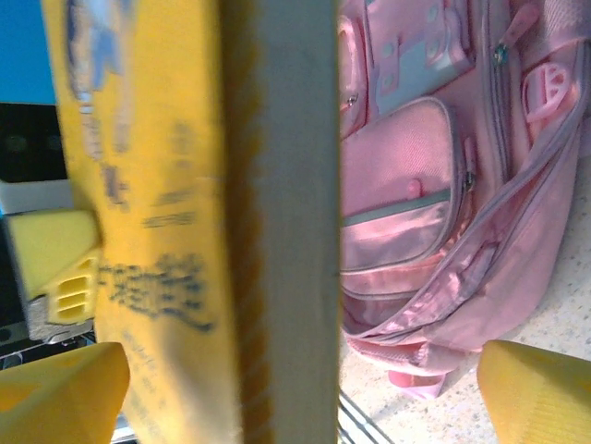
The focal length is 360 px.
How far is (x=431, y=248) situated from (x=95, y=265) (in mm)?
228

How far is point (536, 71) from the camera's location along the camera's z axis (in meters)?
0.242

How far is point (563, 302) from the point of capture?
0.861ft

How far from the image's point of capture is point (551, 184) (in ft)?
0.742

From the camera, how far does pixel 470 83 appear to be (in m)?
0.280

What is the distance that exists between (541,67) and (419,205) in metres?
0.123

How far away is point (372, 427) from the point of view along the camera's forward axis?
0.440 meters

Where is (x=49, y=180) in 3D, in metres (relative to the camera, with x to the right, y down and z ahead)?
(-0.138, -0.025, 0.199)

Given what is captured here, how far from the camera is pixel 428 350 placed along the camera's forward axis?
0.298m

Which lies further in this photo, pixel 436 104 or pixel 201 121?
pixel 436 104

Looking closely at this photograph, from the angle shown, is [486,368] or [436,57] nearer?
[486,368]

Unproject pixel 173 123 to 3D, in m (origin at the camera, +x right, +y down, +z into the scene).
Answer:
(-0.026, -0.021, 0.075)

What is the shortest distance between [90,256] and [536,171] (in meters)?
0.252

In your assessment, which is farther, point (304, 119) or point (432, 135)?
point (432, 135)

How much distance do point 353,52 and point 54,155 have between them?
33.2 cm

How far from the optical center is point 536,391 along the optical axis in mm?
72

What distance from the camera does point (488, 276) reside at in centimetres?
25.9

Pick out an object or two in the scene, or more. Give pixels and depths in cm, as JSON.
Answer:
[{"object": "book", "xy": [204, 223], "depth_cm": 7.0}]
